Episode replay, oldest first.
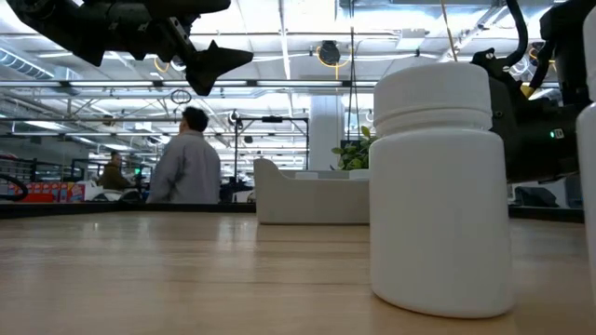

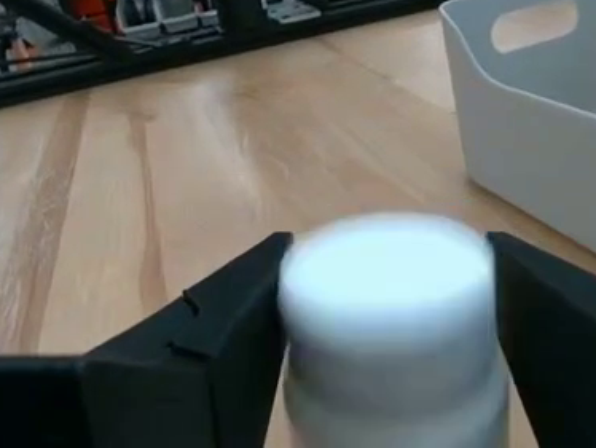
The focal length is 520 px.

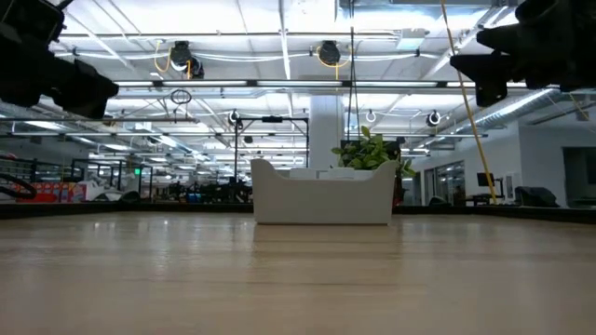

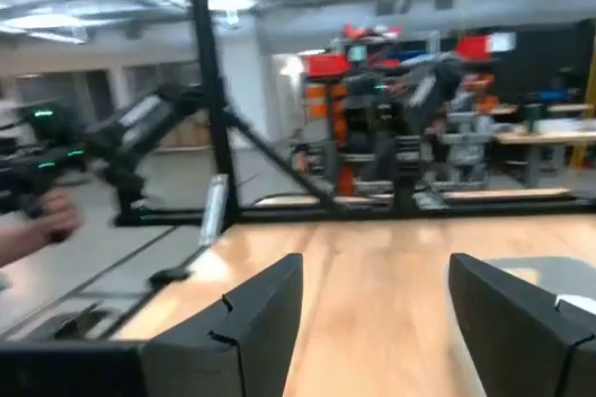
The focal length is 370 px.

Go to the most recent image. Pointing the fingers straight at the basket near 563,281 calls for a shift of 21.1 cm right and 14.1 cm down.
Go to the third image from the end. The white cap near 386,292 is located 3.0 cm from the end effector's fingertips.
